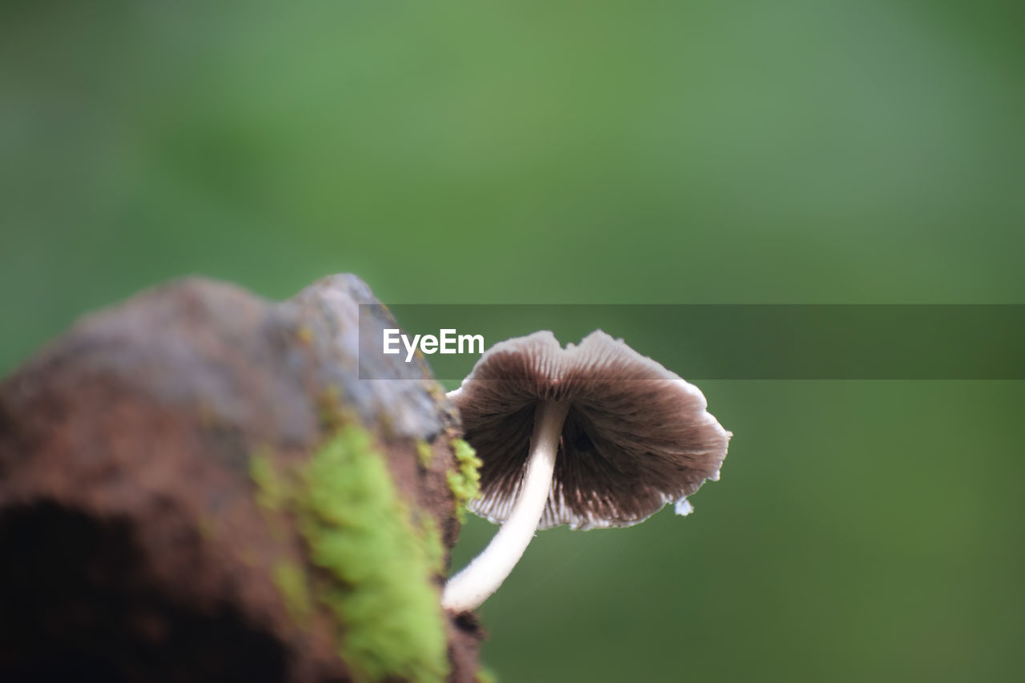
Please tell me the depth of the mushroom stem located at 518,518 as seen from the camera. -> About 71 mm.
